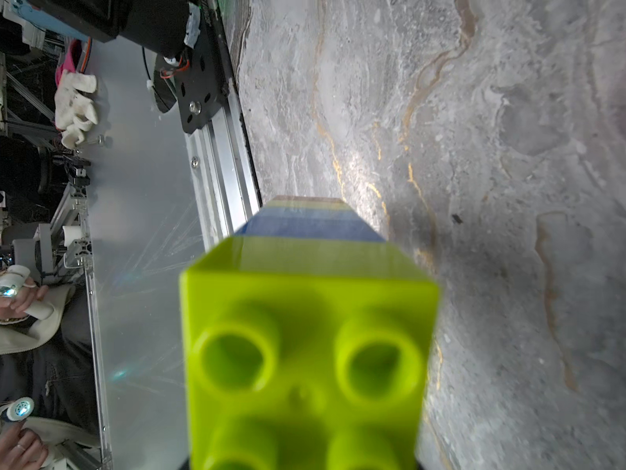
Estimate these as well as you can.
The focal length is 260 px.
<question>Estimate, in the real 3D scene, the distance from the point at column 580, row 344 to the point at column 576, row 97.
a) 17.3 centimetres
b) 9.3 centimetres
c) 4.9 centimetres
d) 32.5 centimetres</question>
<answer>b</answer>
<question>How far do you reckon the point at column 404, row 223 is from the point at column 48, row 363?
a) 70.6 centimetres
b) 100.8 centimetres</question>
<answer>b</answer>
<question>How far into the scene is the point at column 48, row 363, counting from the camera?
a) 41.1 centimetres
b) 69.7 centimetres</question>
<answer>b</answer>
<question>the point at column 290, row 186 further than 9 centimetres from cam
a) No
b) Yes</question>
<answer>b</answer>
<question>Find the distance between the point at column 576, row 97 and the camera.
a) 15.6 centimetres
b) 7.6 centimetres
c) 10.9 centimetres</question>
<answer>c</answer>
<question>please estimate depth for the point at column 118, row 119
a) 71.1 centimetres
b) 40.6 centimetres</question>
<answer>b</answer>
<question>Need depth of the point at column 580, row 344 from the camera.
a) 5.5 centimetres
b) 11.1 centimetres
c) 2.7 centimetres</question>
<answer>b</answer>
